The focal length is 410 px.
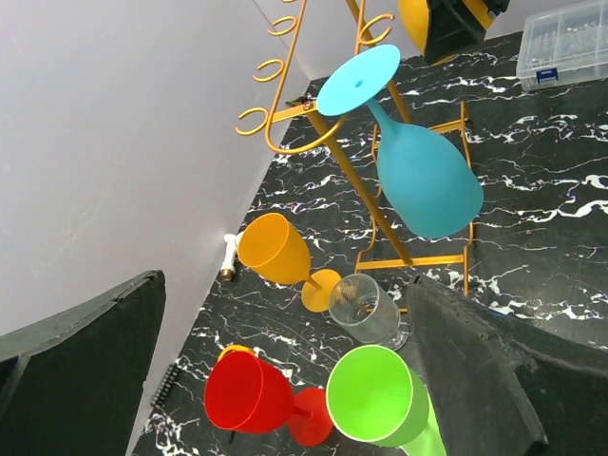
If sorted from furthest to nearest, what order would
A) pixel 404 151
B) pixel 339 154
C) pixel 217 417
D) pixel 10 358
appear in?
pixel 217 417 > pixel 339 154 > pixel 404 151 > pixel 10 358

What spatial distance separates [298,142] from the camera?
91.9 cm

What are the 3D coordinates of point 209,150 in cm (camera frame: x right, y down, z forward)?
(-18.8, -15.3, 81.0)

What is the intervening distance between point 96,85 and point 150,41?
0.441ft

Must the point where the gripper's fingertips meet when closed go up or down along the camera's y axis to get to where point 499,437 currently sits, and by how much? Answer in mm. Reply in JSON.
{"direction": "down", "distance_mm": 25}

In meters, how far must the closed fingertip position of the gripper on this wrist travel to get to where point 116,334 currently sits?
0.060

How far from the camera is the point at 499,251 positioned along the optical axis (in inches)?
21.45

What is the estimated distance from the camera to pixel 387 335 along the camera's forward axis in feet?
1.646

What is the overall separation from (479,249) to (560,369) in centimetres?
53.1

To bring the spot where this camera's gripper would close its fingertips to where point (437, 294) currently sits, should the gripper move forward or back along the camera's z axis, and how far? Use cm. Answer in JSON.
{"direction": "back", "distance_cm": 2.6}

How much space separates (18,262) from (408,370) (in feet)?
1.762

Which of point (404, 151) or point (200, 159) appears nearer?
point (404, 151)

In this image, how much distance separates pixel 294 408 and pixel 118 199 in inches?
16.93

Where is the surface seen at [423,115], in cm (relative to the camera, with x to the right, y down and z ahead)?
(21.7, -20.5, 75.6)

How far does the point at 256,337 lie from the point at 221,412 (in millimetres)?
227

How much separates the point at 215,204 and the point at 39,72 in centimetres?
36.7

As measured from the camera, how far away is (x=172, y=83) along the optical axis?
73.9cm

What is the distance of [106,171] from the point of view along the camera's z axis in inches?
25.69

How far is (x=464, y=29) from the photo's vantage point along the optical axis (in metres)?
0.435

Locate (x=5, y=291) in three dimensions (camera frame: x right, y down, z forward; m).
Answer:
(-0.413, 0.087, 0.547)

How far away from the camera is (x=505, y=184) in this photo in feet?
1.948

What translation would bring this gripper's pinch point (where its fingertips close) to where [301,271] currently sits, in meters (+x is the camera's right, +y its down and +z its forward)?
(0.004, 0.041, 0.426)

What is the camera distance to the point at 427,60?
48.9 cm

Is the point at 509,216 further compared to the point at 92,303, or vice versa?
the point at 509,216

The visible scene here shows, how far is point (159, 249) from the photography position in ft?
2.395

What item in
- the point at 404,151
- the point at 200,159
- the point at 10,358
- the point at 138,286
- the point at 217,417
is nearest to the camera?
the point at 10,358
